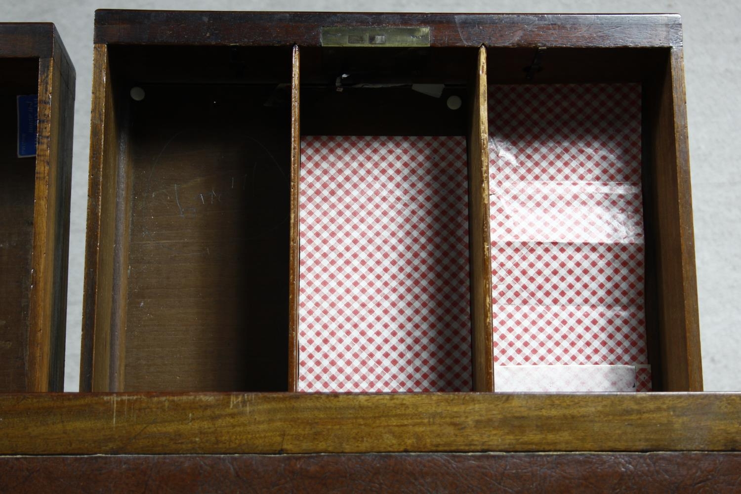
Question: How long is the blue label sticker near (x=27, y=125) from one end to the other?
Answer: 2.2 in

